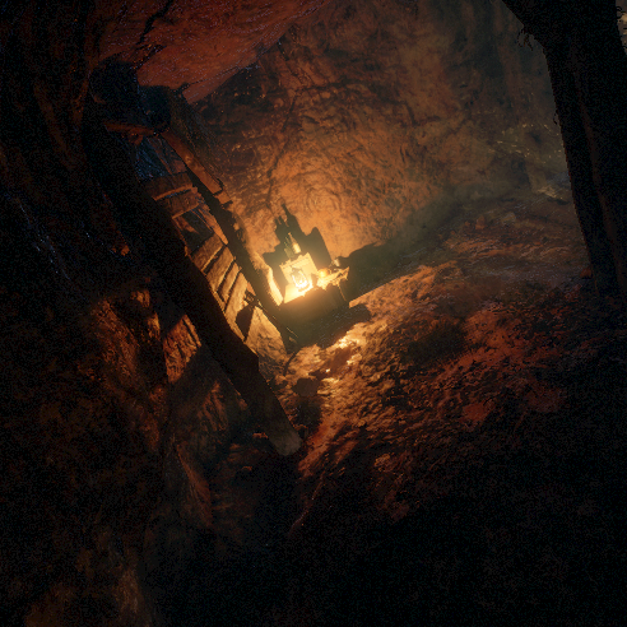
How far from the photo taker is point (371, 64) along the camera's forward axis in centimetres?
768

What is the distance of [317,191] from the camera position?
8.46 meters

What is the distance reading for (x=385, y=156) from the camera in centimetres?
841

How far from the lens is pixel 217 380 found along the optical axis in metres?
5.61

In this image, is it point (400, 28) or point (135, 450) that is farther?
point (400, 28)

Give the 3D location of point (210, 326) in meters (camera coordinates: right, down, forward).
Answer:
(-1.04, 0.14, 4.10)

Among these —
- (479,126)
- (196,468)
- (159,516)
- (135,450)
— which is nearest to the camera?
(135,450)

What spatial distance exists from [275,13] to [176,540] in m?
6.33

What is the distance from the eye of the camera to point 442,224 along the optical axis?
9186 millimetres

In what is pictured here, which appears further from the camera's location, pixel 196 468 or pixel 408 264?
pixel 408 264

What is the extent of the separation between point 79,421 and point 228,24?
4.72 metres

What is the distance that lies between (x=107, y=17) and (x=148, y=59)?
2.07 m

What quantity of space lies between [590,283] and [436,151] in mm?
4900

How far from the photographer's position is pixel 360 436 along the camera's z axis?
4.48 metres

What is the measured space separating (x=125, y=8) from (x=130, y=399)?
3086mm

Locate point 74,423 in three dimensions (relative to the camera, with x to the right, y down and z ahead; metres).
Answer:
(-1.69, 0.78, 2.86)

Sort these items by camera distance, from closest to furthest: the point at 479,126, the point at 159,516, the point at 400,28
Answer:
the point at 159,516 < the point at 400,28 < the point at 479,126

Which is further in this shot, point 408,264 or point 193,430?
point 408,264

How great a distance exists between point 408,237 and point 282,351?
4.06m

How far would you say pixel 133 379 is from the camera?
3.49m

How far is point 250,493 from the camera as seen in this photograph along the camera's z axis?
176 inches

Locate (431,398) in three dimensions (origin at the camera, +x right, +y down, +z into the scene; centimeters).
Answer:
(131, 94, 453)

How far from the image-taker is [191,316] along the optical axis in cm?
408
